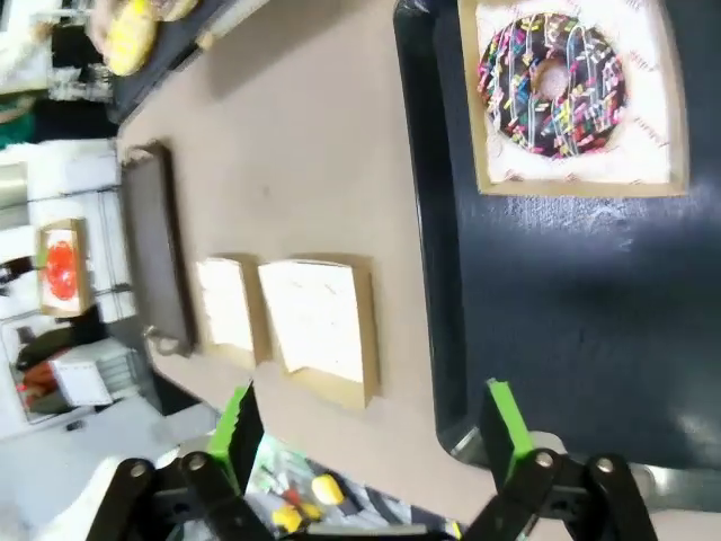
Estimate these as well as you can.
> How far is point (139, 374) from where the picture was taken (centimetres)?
About 159.9 cm.
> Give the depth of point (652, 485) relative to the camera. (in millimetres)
Maybe 224 mm.
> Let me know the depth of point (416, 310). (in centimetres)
35.4 cm or so.
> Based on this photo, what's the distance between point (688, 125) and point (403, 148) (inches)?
They're about 8.7 in apart.
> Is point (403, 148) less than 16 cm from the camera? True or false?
false
